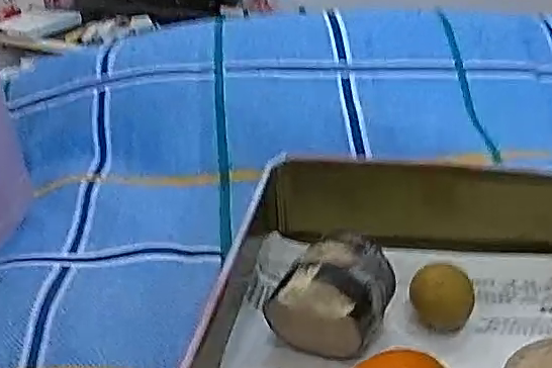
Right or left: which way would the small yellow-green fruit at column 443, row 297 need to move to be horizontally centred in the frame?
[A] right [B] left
[B] left
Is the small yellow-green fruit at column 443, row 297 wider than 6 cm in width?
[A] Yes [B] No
[B] No
